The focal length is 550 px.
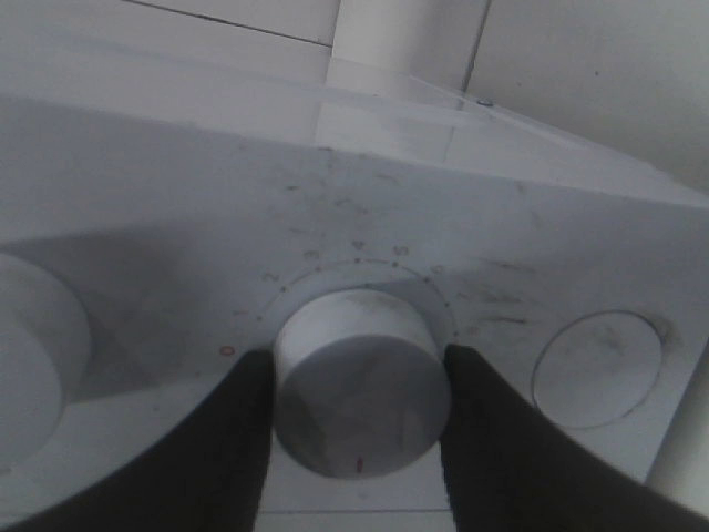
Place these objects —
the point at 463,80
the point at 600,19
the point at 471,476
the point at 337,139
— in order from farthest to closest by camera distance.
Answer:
1. the point at 463,80
2. the point at 600,19
3. the point at 337,139
4. the point at 471,476

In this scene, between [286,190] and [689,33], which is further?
[689,33]

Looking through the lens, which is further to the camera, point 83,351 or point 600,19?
point 600,19

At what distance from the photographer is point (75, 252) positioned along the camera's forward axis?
0.11 meters

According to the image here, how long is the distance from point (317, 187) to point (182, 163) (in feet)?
0.09

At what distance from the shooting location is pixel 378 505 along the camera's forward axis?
0.14m

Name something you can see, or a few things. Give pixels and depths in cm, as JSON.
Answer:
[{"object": "round button", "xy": [605, 371], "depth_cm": 14.0}, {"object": "numbered dial", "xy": [360, 334], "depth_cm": 10.3}]

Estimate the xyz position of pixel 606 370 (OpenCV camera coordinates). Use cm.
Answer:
(6.3, 3.2, 14.0)

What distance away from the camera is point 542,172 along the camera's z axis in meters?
0.13

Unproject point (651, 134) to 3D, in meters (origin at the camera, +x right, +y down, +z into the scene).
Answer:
(0.105, -0.039, 0.197)

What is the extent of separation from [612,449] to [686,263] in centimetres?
5.5

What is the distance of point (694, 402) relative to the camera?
0.17 metres

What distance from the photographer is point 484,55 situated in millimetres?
343

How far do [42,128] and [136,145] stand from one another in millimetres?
15

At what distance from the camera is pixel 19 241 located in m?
0.10

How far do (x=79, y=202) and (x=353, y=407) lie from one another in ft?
0.21

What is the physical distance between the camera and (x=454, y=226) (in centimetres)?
11.8

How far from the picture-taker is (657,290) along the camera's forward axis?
0.440 feet
